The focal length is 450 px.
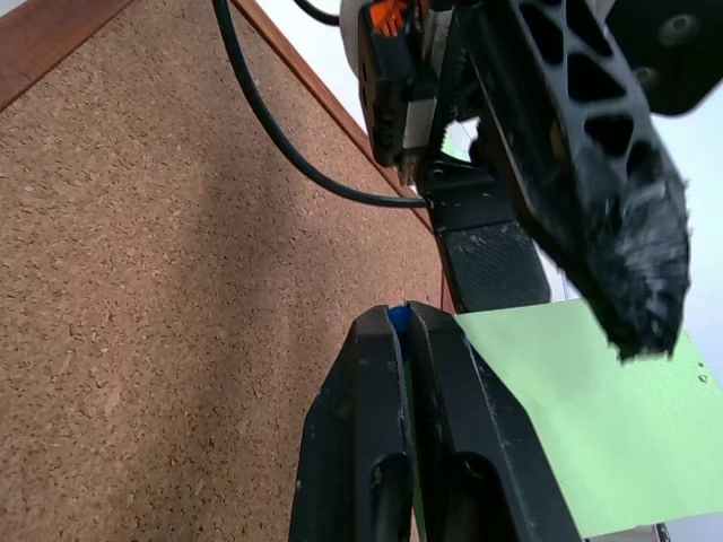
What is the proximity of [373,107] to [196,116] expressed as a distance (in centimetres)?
11.8

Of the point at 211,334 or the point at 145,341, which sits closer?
the point at 145,341

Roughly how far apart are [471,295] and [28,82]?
159 millimetres

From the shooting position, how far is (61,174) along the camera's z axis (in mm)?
141

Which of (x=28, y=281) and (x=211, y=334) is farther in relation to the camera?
(x=211, y=334)

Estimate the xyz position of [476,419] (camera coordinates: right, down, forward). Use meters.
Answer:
(0.017, 0.021, 0.062)

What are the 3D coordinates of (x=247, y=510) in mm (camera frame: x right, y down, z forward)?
(-38, 86, 158)

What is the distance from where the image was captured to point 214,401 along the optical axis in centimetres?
16.0

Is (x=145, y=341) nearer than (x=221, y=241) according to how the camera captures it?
Yes

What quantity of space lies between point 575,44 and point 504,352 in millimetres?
62

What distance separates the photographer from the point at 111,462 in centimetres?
12.8

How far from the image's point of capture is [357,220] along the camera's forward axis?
0.279 meters

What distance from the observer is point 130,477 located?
0.131m

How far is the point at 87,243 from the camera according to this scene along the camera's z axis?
0.463ft

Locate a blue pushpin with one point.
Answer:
[395, 318]

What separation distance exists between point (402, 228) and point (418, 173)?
0.576 feet

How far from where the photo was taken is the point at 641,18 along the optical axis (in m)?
0.096

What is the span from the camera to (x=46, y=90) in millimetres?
146
